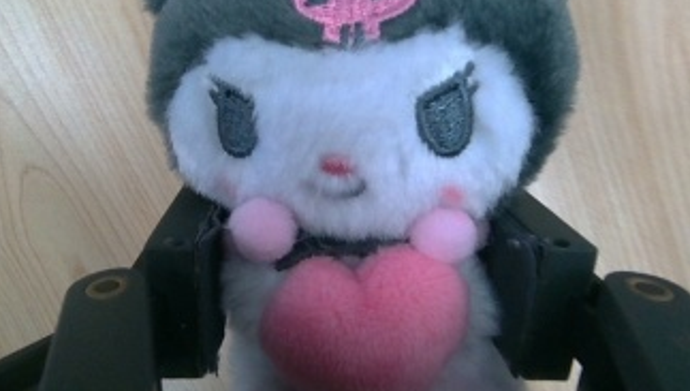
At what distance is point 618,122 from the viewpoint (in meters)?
0.176

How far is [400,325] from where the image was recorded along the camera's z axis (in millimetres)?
73

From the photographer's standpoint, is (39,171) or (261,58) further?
(39,171)

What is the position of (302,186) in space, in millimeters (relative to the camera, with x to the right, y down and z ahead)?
(-7, -1, 75)

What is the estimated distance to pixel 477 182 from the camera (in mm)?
78

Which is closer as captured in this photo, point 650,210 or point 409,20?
point 409,20

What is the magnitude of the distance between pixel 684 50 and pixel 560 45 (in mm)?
137

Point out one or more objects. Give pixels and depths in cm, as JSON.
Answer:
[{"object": "plush toy", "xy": [349, 184], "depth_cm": 7.4}]

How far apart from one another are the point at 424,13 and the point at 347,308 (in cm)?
4.6

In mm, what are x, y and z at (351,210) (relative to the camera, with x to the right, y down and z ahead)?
(1, 2, 76)

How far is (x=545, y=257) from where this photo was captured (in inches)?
2.91

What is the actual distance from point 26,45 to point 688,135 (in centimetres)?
24.4

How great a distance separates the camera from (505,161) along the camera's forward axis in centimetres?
7.8

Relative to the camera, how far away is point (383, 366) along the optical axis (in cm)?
7.1

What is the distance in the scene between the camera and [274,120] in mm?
72

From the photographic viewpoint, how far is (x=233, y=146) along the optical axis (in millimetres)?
75

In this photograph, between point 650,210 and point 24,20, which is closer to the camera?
point 24,20
